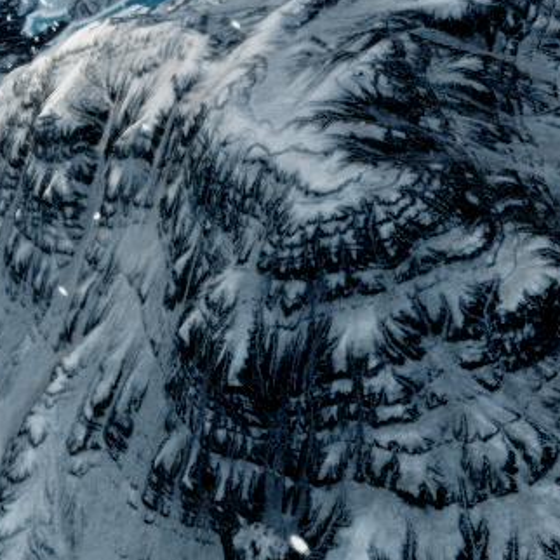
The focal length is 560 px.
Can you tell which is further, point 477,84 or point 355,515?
point 477,84

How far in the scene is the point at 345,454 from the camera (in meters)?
2.78

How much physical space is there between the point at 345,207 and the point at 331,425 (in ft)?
3.57

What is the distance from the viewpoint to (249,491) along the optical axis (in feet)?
10.1

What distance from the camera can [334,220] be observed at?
289 cm

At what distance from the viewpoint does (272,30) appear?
460cm

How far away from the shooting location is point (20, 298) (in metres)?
5.71

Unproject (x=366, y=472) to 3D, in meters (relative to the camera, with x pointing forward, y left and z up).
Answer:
(2.72, -0.38, -0.90)

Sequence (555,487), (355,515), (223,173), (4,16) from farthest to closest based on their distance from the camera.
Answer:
1. (4,16)
2. (223,173)
3. (355,515)
4. (555,487)

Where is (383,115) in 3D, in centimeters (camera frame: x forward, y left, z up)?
(349, -60, 100)

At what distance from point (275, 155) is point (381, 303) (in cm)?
114

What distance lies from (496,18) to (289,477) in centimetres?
339

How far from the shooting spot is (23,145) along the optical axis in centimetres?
656

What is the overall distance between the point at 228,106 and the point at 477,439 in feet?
8.54

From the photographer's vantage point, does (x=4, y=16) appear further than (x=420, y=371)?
Yes

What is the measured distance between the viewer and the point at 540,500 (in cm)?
246

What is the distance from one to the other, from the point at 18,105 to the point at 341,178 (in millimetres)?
5760

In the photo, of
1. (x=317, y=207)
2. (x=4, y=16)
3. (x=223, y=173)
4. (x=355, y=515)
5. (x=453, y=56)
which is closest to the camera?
(x=355, y=515)

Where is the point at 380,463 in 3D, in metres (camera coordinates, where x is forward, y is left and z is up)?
(2.70, -0.44, -0.85)

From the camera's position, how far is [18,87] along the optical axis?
6.98m

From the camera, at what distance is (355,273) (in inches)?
112

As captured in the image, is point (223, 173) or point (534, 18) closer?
point (223, 173)

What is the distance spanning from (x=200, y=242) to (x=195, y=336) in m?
0.71
